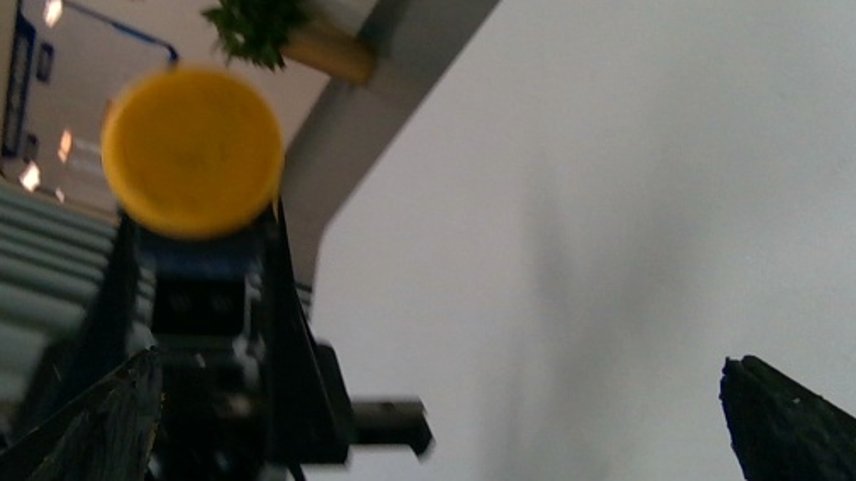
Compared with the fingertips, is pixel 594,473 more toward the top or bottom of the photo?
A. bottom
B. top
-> A
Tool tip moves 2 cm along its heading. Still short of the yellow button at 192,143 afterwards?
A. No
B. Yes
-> B
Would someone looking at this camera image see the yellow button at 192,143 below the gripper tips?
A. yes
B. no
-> B
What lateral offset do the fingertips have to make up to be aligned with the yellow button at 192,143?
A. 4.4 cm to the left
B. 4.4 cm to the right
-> A
